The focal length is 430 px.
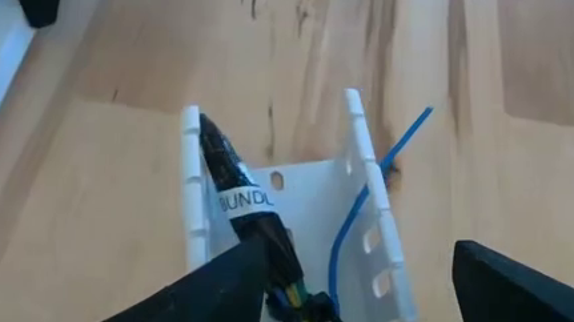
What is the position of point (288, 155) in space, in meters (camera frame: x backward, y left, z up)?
(-0.172, -0.001, 0.002)

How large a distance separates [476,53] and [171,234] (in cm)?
15.5

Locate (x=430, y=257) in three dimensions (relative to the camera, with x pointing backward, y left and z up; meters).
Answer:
(-0.158, -0.055, -0.037)

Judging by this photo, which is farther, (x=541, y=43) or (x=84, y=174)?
(x=541, y=43)

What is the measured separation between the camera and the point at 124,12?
198 mm

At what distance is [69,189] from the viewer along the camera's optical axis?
16.4 centimetres

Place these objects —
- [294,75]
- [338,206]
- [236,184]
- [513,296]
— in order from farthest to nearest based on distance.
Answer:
[294,75] → [338,206] → [236,184] → [513,296]

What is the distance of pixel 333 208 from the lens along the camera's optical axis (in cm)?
15.9

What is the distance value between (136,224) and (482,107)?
151 mm

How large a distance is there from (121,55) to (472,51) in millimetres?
155

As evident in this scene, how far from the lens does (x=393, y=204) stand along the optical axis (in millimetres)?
165

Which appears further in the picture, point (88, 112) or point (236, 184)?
point (88, 112)

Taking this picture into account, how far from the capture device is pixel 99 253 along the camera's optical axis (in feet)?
0.509

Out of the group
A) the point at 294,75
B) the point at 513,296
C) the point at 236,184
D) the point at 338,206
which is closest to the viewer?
the point at 513,296

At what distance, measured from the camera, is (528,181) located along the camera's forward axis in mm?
173

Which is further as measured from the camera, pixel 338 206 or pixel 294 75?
pixel 294 75

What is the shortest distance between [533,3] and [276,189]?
164 mm

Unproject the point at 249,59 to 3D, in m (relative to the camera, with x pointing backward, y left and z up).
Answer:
(-0.190, 0.016, 0.043)

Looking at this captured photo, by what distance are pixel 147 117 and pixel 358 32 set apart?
100 millimetres

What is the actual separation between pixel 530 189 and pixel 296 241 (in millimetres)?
101

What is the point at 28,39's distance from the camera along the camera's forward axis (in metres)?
0.185

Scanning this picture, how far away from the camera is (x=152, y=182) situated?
16.7cm

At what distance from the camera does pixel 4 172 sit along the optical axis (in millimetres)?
166
